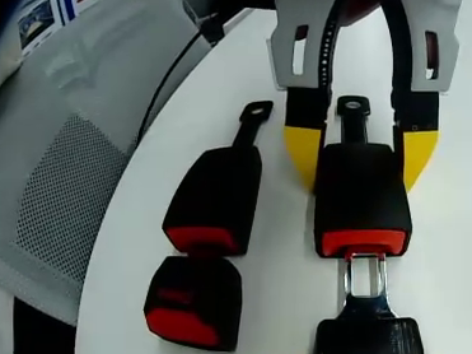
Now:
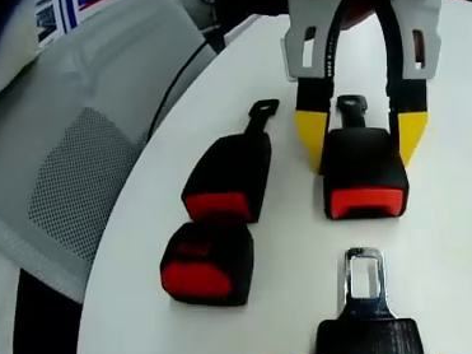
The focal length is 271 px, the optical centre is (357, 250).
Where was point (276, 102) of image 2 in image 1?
[270, 104]
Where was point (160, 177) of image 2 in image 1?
[146, 193]
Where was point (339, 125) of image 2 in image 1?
[337, 137]
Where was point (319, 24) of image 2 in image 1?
[313, 22]
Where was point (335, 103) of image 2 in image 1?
[333, 110]
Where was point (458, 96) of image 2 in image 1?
[471, 99]
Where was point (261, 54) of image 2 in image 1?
[258, 47]
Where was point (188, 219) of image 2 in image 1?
[172, 251]
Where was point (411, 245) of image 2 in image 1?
[414, 284]
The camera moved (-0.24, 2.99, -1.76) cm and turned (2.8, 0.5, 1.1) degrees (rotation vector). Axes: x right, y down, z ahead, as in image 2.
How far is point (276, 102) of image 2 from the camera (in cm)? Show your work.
Same point in image 1: (270, 104)
Lens distortion: too large to triangulate
Estimated depth ≈ 23.4 cm
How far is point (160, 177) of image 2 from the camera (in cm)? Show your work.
Same point in image 1: (146, 193)
Lens distortion: too large to triangulate
Estimated depth ≈ 19.0 cm
